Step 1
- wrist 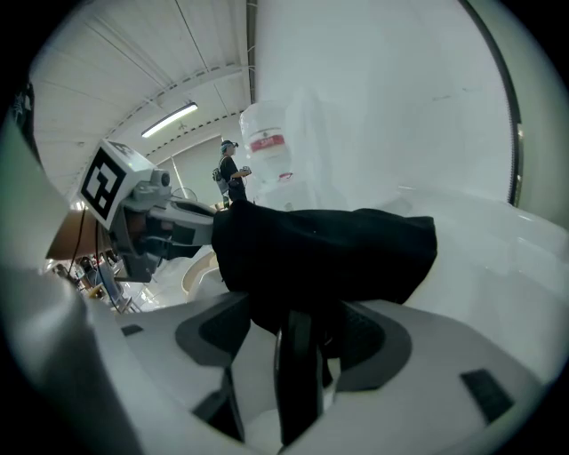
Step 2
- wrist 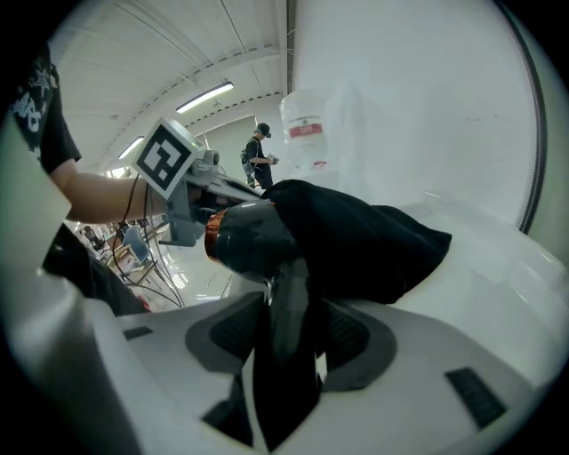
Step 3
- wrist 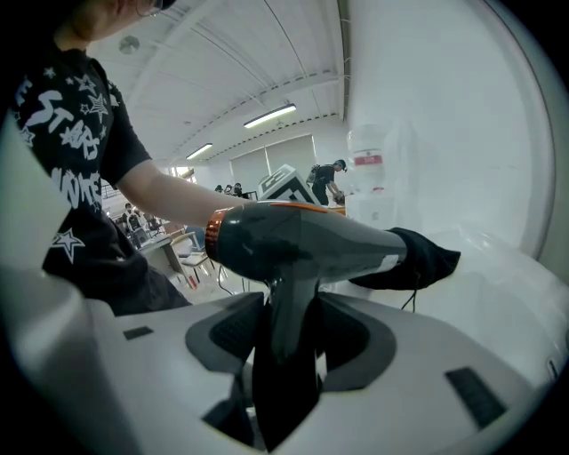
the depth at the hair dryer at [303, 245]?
Estimated at 9.0 cm.

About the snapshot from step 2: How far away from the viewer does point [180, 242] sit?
Looks like 17.0 cm.

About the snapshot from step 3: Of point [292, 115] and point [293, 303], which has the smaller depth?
I'd say point [293, 303].

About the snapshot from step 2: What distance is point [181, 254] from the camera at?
196.6 cm.

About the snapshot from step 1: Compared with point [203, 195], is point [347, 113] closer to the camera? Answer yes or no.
Yes

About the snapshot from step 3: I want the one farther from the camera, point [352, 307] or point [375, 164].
Probably point [375, 164].

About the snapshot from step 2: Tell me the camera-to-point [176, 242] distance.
16.8 cm.

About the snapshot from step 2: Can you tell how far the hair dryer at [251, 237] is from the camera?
9.5 cm from the camera.

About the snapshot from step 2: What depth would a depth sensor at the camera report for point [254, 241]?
Close to 9.4 cm.

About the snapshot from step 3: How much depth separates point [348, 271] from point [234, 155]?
by 443.5 cm

